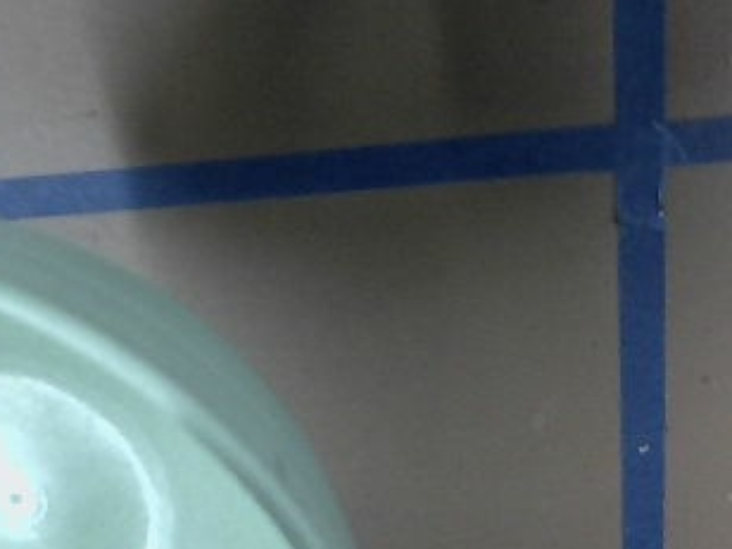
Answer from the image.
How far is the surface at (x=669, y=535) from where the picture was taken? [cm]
~27.4 cm.
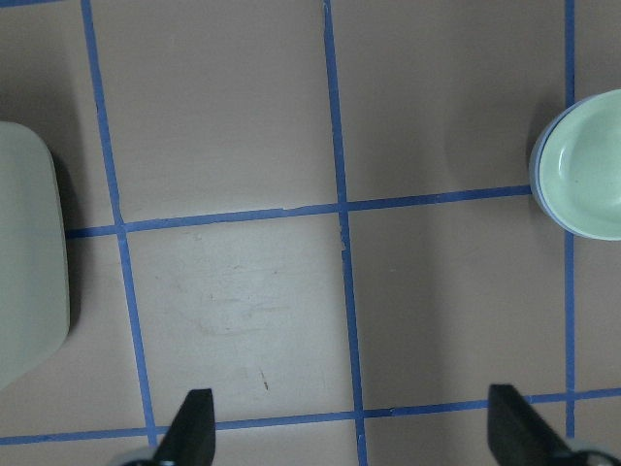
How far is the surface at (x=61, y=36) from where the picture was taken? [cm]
~45.5 cm.
